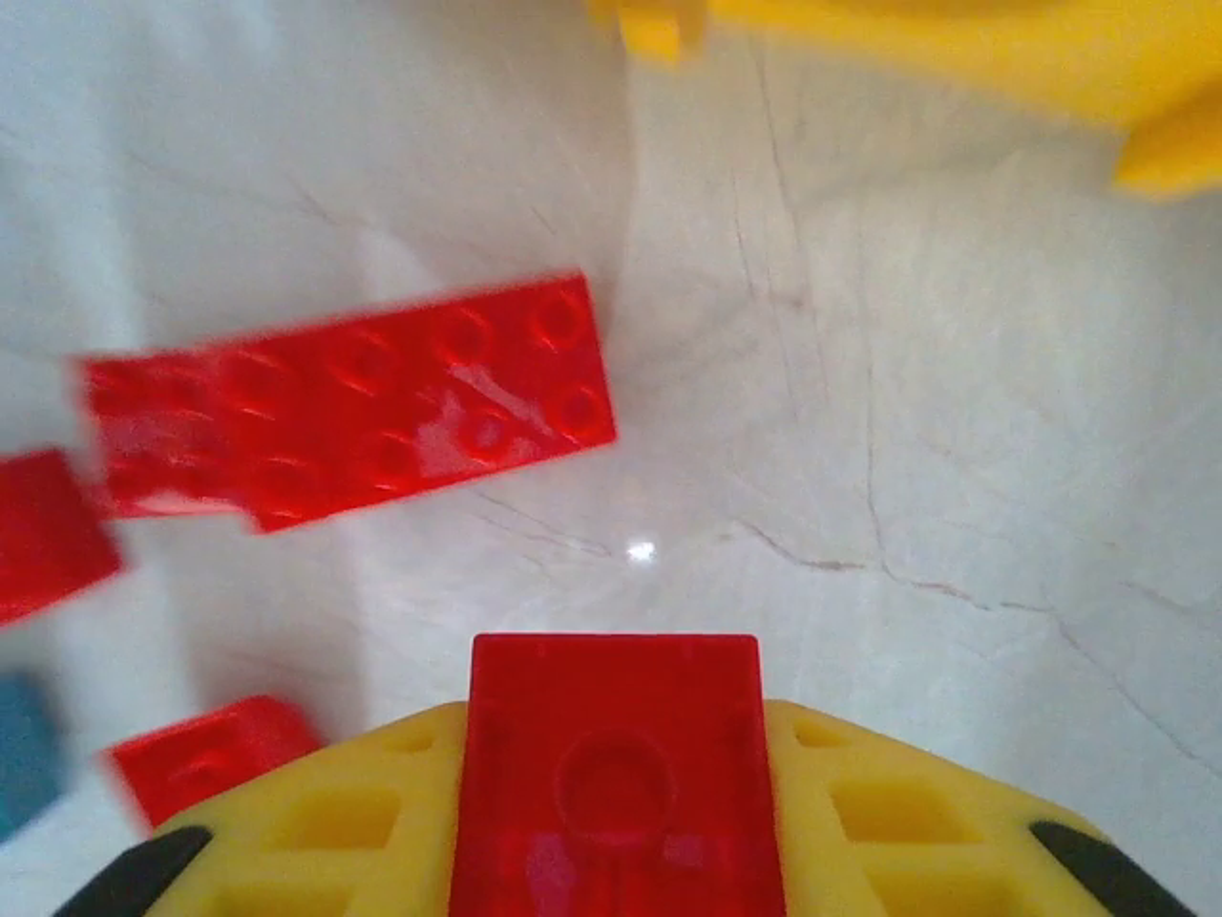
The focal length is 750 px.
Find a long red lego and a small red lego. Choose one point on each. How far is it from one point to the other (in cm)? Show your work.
Long red lego: pixel (352, 402), depth ≈ 11.9 cm
Small red lego: pixel (613, 728), depth ≈ 7.3 cm
Offset across the image ≈ 5.4 cm
Depth offset = 11.9 − 7.3 = 4.6 cm
Total distance = √(offset across the image² + depth offset²) = √(5.4² + 4.6²) = 7.1 cm
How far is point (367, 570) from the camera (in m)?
0.16
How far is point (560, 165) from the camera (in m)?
0.14
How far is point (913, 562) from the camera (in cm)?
15.4
